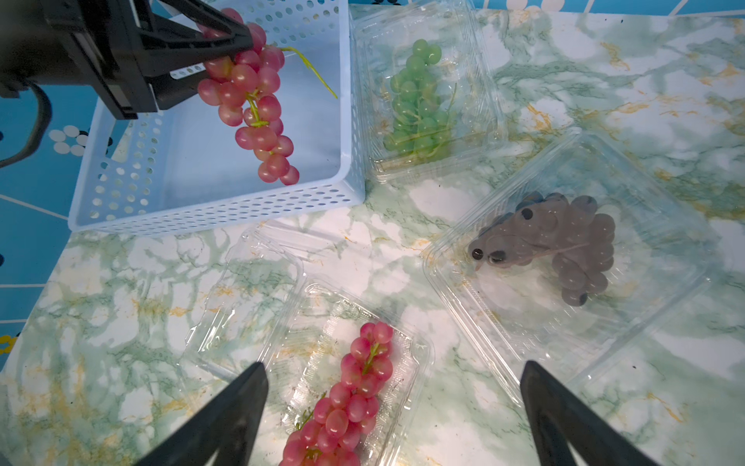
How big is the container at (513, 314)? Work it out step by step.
Physical size ≈ 22.3 cm
Opposite edges: (472, 343), (660, 186)
Apparent size = √((660 - 472)² + (343 - 186)²) = 245 px
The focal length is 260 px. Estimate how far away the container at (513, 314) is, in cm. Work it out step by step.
Distance = focal length × physical size / apparent size = 260 × 22.3 / 245 = 23.7 cm
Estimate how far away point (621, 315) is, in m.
0.23
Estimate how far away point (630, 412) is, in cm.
20.8
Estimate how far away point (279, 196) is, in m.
0.25
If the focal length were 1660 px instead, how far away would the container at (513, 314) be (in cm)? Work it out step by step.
Distance = focal length × physical size / apparent size = 1660 × 22.3 / 245 = 151.1 cm
